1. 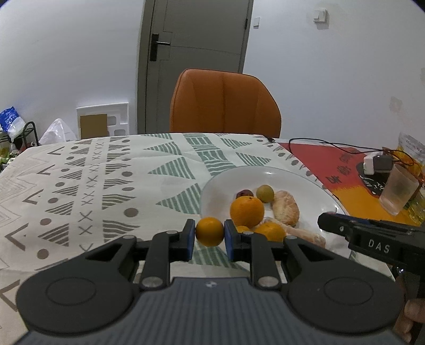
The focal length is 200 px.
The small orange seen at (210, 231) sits 13.2 centimetres from the camera.
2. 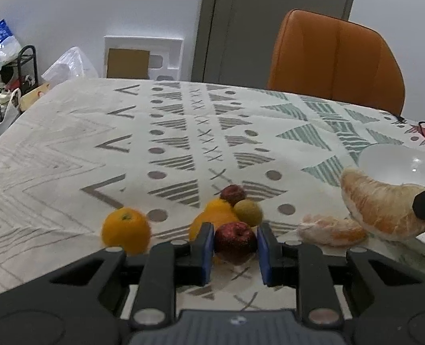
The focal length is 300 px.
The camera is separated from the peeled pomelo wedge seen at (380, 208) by 16.9 centimetres.
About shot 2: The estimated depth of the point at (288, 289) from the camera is 22.0 centimetres.
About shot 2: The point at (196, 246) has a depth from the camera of 11.0 centimetres.
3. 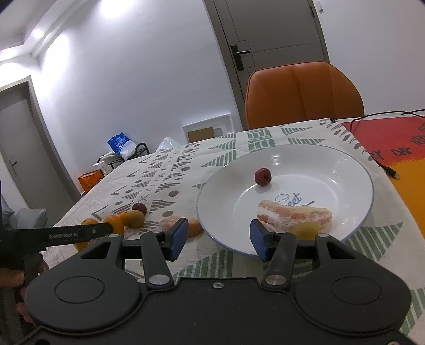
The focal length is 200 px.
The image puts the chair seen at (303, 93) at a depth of 69.7 centimetres.
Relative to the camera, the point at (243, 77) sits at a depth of 153.6 centimetres.
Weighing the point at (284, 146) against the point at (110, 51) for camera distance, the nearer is the point at (284, 146).
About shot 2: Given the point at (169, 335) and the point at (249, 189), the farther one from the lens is the point at (249, 189).
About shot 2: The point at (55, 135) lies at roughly 34.7 centimetres from the camera.
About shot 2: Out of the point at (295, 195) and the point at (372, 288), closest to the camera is the point at (372, 288).
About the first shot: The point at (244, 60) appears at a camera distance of 154.3 centimetres.
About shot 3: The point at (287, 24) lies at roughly 122.3 centimetres from the camera.
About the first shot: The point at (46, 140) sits 113.2 centimetres from the camera.
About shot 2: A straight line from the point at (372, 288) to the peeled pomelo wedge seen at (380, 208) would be 12.3 centimetres long.
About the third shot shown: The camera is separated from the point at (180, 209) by 30.5 centimetres.
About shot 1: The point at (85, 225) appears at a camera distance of 20.8 centimetres.
